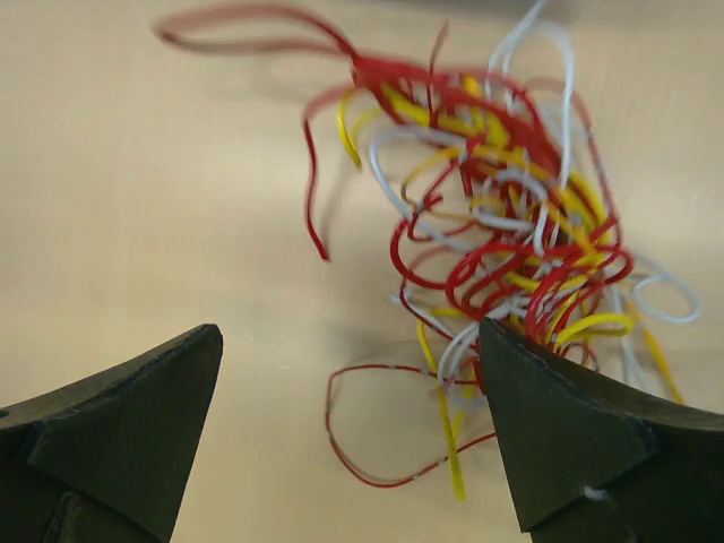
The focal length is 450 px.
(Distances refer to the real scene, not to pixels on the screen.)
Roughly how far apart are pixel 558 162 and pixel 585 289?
1.93 inches

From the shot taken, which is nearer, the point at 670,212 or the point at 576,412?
the point at 576,412

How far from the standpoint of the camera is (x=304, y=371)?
214 millimetres

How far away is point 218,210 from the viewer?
0.220 m

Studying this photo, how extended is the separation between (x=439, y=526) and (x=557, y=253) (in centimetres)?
13.3

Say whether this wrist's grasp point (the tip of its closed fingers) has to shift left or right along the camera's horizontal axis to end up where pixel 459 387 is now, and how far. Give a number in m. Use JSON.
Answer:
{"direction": "right", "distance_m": 0.047}

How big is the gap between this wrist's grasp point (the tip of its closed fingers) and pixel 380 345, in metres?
0.056

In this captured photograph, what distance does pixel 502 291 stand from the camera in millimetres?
176

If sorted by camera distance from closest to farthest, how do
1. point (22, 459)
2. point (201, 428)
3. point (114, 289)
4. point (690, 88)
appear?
point (22, 459) < point (201, 428) < point (690, 88) < point (114, 289)

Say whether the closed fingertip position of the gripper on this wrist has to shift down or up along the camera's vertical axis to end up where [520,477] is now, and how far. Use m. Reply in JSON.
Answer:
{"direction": "down", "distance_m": 0.032}

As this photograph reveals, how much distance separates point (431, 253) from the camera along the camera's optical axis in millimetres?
193

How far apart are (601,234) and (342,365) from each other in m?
0.122

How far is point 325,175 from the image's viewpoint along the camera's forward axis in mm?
204

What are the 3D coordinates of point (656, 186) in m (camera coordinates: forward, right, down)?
(0.168, 0.111, -0.034)

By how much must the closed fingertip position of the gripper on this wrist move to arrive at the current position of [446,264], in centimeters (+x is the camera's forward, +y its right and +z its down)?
(4.2, 4.0, -2.4)

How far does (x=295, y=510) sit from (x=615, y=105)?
0.230 metres

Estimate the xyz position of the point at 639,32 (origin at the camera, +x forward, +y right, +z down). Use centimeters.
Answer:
(16.6, 10.3, -9.1)

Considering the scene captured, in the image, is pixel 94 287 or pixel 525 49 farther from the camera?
pixel 94 287

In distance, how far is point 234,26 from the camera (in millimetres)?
210

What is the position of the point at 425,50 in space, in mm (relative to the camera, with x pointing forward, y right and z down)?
(187, 26, -95)

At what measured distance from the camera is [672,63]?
6.44 inches

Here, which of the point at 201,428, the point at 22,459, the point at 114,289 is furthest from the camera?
the point at 114,289

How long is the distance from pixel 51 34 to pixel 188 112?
97 mm

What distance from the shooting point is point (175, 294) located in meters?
0.230

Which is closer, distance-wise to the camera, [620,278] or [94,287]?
[620,278]

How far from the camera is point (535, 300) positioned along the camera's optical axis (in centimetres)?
15.9

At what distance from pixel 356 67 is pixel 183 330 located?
0.505ft
